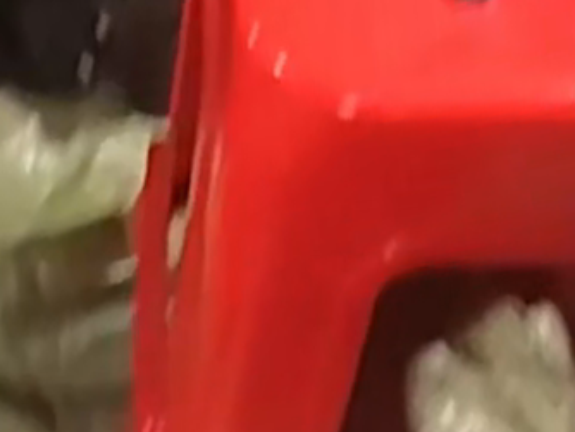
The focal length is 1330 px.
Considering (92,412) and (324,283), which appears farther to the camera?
(92,412)

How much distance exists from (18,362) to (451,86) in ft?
1.816

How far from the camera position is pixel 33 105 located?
1144mm

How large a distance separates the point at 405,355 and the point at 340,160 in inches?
19.05

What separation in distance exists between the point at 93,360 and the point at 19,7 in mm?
302

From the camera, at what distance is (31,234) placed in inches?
42.04

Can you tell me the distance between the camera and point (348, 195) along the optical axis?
22.16 inches

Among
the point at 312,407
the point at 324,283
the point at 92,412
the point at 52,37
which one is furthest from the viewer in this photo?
the point at 52,37

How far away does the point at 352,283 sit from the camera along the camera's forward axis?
607 mm

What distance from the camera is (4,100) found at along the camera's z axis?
44.84 inches

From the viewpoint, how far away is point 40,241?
1066 millimetres

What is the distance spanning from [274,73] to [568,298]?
610 millimetres

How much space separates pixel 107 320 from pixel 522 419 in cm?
31.2

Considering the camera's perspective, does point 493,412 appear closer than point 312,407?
No

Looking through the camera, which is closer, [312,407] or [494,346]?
[312,407]

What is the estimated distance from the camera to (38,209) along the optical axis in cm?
109.6

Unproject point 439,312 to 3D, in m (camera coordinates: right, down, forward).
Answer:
(0.116, 0.073, 1.042)

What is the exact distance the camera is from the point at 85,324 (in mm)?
1015

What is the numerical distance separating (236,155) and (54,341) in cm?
47.9

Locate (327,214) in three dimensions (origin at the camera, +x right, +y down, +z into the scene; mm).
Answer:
(17, -1, 569)

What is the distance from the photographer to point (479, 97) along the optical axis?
0.542 metres

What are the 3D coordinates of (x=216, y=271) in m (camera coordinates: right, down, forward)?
(-0.034, 0.026, 0.629)

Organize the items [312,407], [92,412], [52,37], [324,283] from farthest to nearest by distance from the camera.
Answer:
[52,37] → [92,412] → [312,407] → [324,283]
